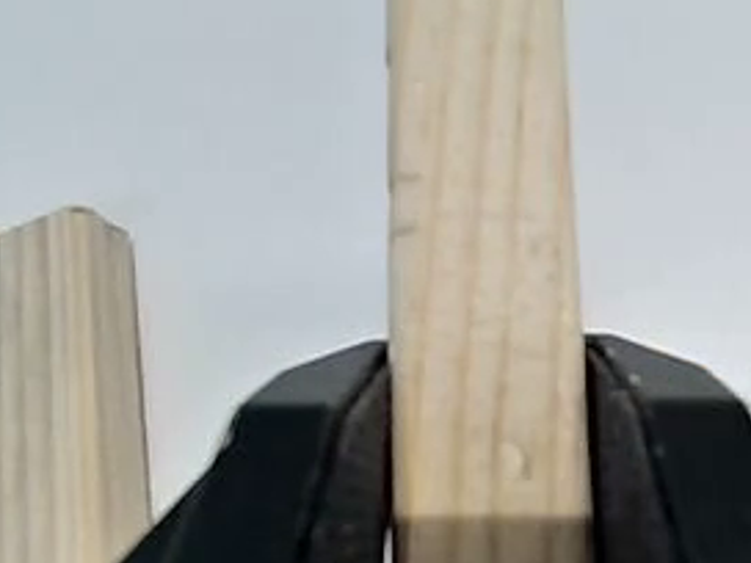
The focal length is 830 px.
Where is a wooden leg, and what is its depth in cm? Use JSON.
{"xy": [470, 12], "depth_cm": 11.0}
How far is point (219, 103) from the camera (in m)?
0.20
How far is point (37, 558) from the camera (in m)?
0.14
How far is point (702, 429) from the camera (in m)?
0.07
